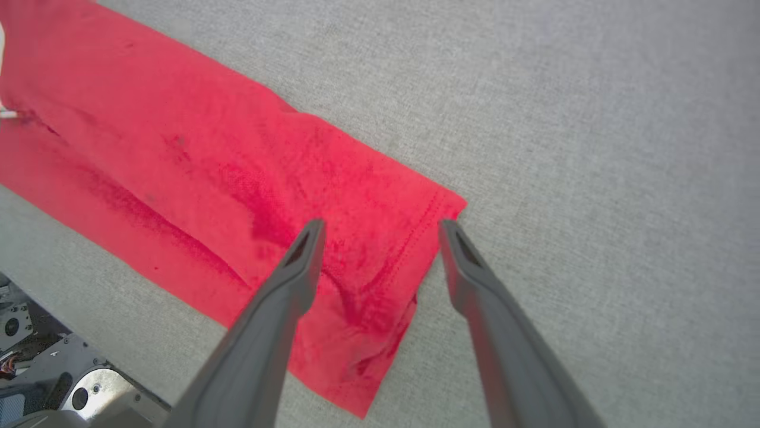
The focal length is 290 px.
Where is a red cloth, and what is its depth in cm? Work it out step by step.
Pixel: (159, 152)
Endpoints: (144, 275), (253, 81)
Size in pixels = sqrt((253 - 144)**2 + (275 - 81)**2) = 223 px
Physical size ~ 13.4 cm
Depth = focal length * physical size / size in pixels = 290 * 13.4 / 223 = 17.4 cm
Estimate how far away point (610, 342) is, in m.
0.151
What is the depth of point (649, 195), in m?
0.168
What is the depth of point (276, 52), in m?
0.199
